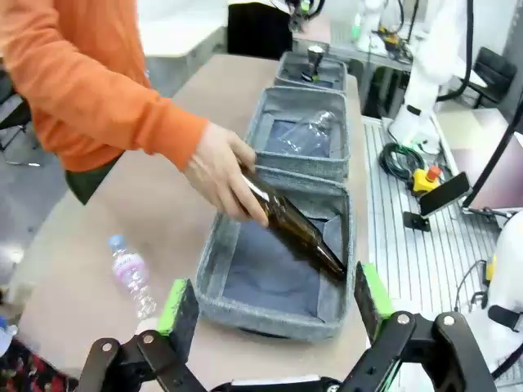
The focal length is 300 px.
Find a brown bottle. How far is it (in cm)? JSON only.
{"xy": [294, 232], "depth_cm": 49.0}
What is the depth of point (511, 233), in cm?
28.3
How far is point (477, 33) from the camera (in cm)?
241.6
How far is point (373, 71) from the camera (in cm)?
184.1
